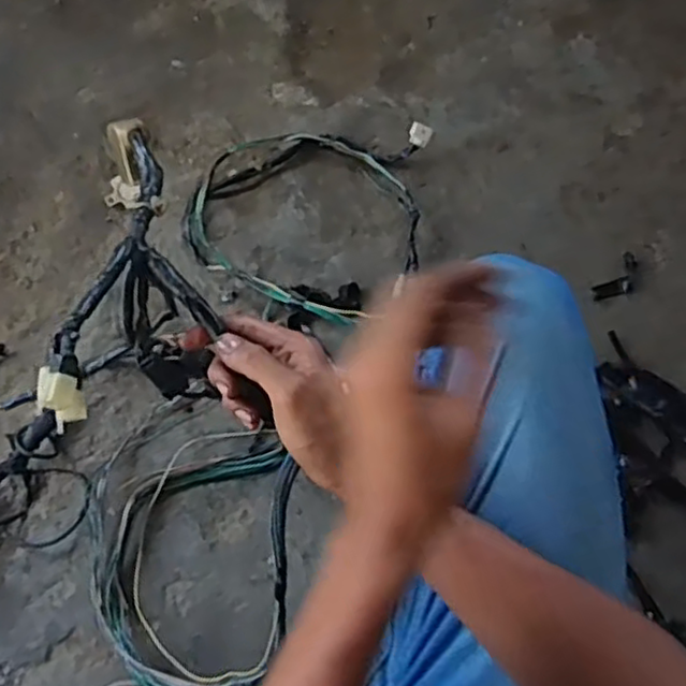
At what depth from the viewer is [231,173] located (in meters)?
0.930

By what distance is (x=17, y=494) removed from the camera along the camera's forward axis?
0.824 metres

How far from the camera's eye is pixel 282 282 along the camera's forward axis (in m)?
0.882

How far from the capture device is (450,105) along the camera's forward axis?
0.966 m

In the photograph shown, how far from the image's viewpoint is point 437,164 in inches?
36.84

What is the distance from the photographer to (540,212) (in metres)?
0.927

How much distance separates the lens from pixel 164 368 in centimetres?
54.6

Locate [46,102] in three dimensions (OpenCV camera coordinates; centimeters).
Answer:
(-39.2, -31.8, 95.2)

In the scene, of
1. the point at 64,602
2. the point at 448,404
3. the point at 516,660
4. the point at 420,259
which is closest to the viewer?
the point at 448,404

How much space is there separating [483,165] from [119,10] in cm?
54.7

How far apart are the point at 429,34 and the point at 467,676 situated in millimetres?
830

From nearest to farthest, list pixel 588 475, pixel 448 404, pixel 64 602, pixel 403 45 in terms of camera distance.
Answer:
pixel 448 404, pixel 588 475, pixel 64 602, pixel 403 45

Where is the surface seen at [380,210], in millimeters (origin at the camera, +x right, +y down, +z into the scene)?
(48, -169, 923)

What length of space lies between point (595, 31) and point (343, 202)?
43.7 cm

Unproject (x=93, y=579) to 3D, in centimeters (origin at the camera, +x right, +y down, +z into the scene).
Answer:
(-26.2, 24.8, 77.6)

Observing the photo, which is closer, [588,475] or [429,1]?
[588,475]

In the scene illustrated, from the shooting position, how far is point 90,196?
916 millimetres

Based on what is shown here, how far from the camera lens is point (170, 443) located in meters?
0.822

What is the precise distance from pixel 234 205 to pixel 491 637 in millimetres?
618

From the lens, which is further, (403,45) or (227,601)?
(403,45)

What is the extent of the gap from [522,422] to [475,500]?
0.209ft

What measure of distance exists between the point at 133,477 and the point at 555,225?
591 millimetres

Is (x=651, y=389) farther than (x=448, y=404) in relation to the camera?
Yes
